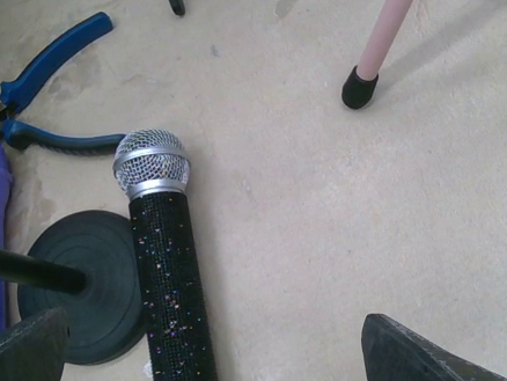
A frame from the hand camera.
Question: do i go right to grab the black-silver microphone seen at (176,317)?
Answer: Nope

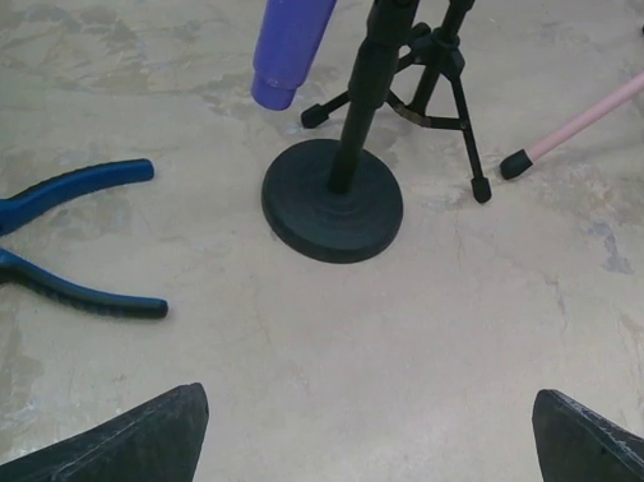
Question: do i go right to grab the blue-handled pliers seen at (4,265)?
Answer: Nope

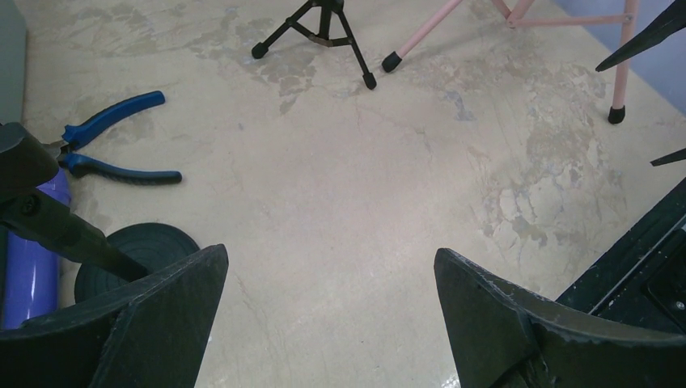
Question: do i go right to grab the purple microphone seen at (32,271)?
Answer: Nope

